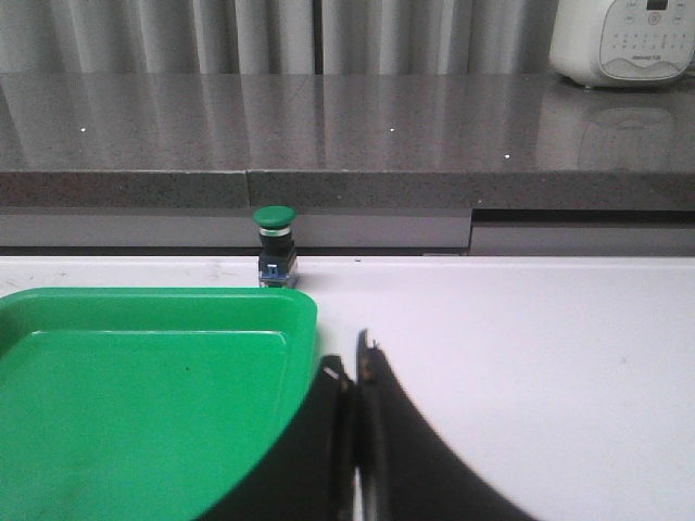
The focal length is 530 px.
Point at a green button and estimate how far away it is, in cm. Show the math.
Pixel: (272, 216)
Edge pixels: (253, 217), (293, 217)
Span in the image = 293 - 253 = 40 px
Physical span ~ 3.6 cm
Depth = focal length * physical span / span in the image = 530 * 3.6 / 40 = 47.7 cm
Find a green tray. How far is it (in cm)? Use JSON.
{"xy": [146, 398], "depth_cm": 37.2}
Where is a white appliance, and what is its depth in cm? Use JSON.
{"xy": [609, 42], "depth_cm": 83.0}
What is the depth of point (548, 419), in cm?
35.8
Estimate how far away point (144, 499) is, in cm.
30.0
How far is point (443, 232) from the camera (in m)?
0.57
